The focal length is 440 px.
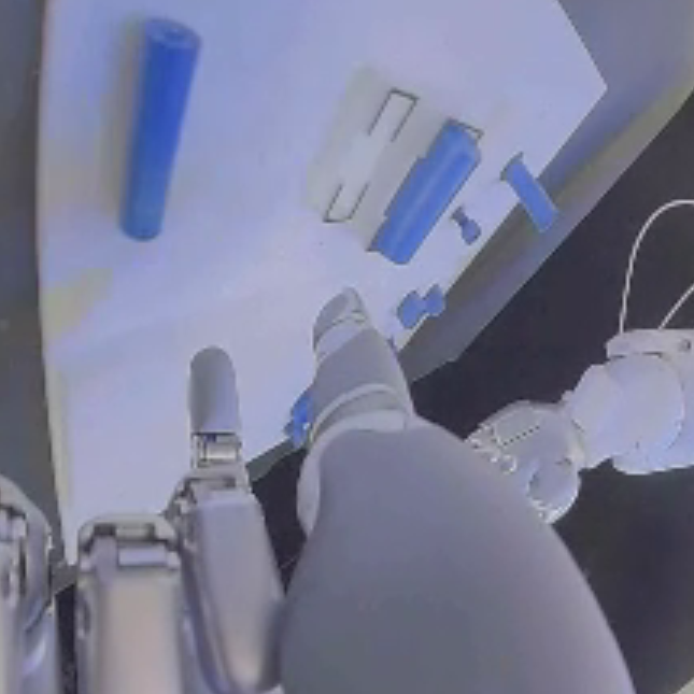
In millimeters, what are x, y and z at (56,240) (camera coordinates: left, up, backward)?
(88, 31, -118)

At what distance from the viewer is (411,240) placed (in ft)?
0.736

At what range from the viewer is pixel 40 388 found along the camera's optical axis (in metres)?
0.154

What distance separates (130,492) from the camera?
278mm

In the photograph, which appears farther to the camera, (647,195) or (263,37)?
(647,195)

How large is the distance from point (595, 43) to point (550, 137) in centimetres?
7.3

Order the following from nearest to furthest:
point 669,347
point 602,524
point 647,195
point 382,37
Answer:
point 382,37, point 669,347, point 647,195, point 602,524

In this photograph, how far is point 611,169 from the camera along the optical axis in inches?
22.82

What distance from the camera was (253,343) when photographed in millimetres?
260

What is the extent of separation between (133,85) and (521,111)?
23.8 cm

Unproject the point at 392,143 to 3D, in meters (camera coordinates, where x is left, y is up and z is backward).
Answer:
(-0.020, 0.071, -0.187)

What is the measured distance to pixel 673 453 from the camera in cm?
35.8

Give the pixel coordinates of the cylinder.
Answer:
[163, 124]

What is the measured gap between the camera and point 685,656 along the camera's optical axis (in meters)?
0.840

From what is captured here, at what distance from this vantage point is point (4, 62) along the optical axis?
0.255ft

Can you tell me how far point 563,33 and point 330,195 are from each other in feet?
0.546

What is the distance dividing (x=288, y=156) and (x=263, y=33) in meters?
0.049

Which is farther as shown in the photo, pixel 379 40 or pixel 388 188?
pixel 388 188
